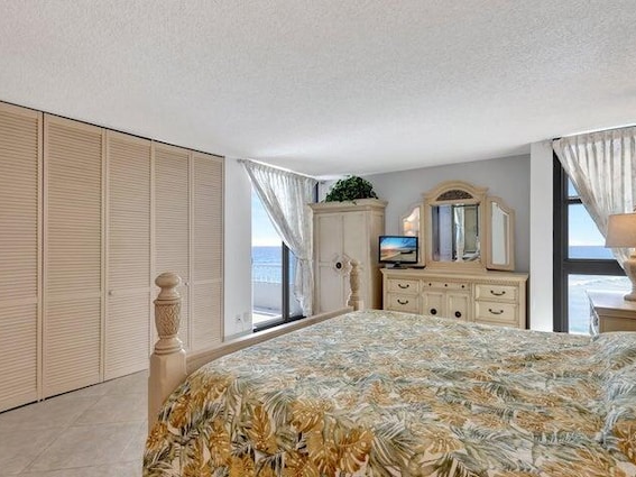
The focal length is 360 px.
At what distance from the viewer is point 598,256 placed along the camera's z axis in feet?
11.4

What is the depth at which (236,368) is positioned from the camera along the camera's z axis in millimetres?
1469

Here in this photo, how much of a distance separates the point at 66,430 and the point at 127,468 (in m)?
0.73

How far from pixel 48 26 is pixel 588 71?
2.82 m

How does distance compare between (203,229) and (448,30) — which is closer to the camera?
(448,30)

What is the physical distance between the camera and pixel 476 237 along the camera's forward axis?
4305mm

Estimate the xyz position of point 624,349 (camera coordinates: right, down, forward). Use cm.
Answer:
(123, 44, 140)

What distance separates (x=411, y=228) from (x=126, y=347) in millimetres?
3503

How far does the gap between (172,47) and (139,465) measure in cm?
227

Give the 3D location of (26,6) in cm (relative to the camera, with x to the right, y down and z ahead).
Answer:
(-122, -97, 155)

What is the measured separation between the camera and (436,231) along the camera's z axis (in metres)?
4.58

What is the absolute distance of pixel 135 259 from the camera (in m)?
3.44

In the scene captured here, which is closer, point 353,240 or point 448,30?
point 448,30

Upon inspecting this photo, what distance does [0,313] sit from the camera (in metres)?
2.64

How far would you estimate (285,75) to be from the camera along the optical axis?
2152 mm

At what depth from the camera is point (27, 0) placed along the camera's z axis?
1.52 m

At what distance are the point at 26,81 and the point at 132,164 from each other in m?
1.17

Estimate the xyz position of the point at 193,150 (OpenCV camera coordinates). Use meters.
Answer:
(-1.34, -0.94, 3.94)

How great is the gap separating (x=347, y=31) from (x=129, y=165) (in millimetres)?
2555

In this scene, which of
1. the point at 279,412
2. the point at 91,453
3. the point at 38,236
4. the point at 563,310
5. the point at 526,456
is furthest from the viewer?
the point at 563,310

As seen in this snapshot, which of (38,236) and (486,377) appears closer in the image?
(486,377)

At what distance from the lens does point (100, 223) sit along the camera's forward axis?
3194 millimetres

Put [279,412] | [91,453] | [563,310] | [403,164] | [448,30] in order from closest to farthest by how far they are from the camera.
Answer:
[279,412] < [448,30] < [91,453] < [563,310] < [403,164]
